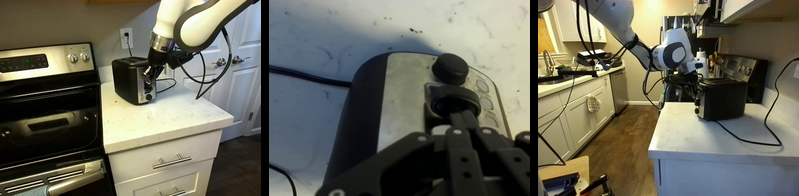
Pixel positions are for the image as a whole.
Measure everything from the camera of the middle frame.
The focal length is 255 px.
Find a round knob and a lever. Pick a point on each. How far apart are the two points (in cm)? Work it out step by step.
Round knob: pixel (450, 69), depth ~ 20.1 cm
Lever: pixel (456, 93), depth ~ 18.4 cm
Difference in the image plane ~ 1.9 cm
Depth difference = 20.1 - 18.4 = 1.7 cm
Total distance = sqrt(difference in the image plane**2 + depth difference**2) = sqrt(1.9**2 + 1.7**2) = 2.5 cm
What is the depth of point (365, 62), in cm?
23.8
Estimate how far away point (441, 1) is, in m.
0.207
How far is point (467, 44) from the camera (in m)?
0.233
